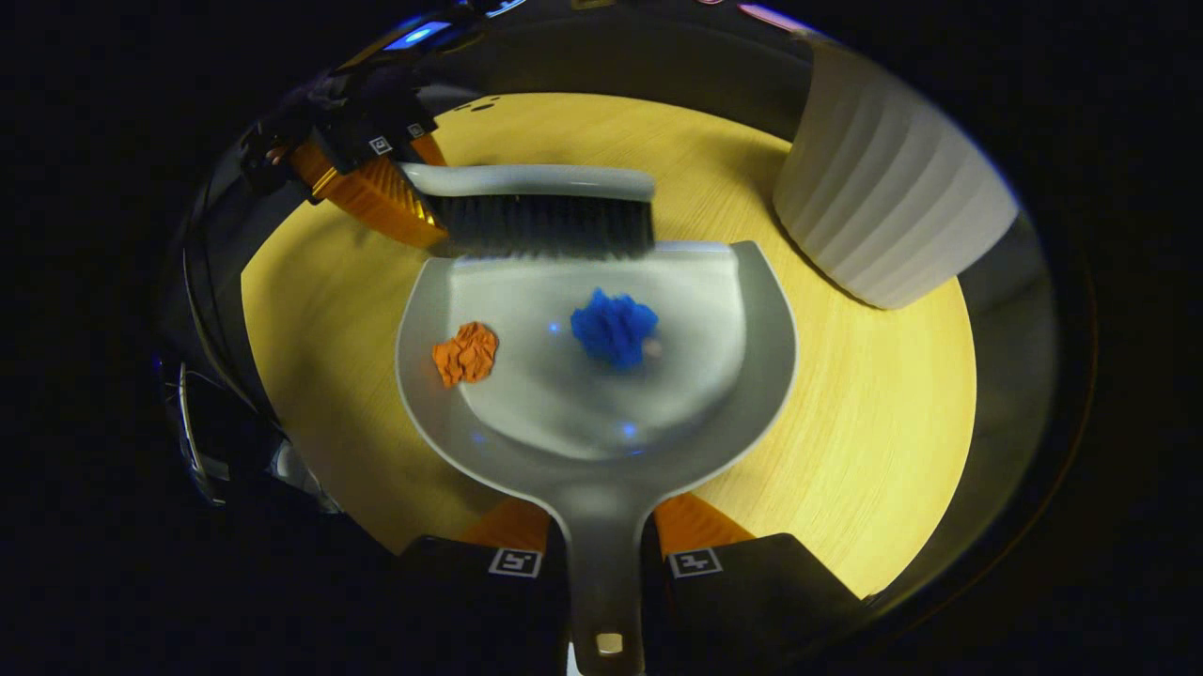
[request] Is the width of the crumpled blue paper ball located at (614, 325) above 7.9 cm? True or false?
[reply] false
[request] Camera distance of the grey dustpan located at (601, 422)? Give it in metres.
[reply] 0.145 m
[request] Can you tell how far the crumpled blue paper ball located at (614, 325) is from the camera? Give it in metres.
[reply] 0.155 m
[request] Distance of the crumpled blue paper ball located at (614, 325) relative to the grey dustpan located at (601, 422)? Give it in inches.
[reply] 2.2 in
